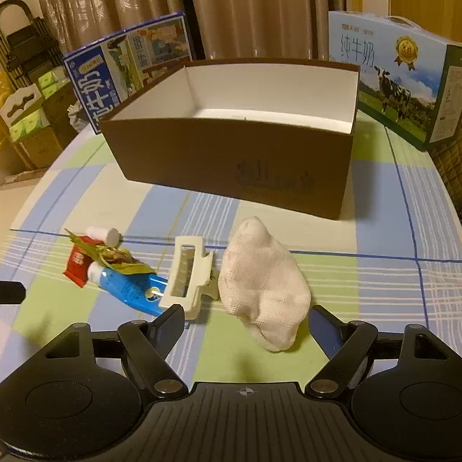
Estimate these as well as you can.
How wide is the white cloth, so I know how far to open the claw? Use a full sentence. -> A gripper closing on the white cloth needs an opening of about 0.085 meters.
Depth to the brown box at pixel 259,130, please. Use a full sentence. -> In camera coordinates, the brown box at pixel 259,130 has a depth of 0.242 meters.
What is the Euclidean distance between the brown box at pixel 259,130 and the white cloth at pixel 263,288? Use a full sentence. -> Going straight from the brown box at pixel 259,130 to the white cloth at pixel 263,288 covers 0.149 meters.
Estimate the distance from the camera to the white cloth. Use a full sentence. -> The distance between the lens and the white cloth is 0.212 meters.
